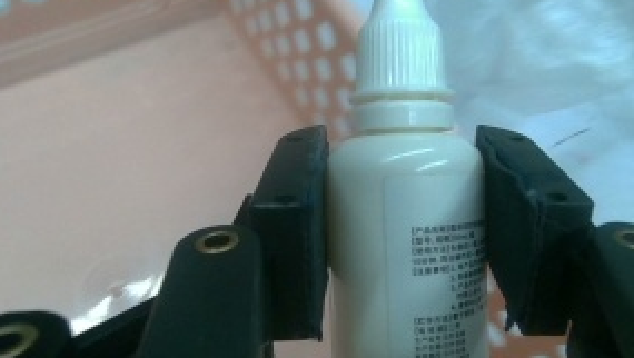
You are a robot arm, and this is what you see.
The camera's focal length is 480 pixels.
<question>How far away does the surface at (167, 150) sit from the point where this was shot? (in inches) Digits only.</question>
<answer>8.6</answer>
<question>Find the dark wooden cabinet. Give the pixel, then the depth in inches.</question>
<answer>Not in view.</answer>
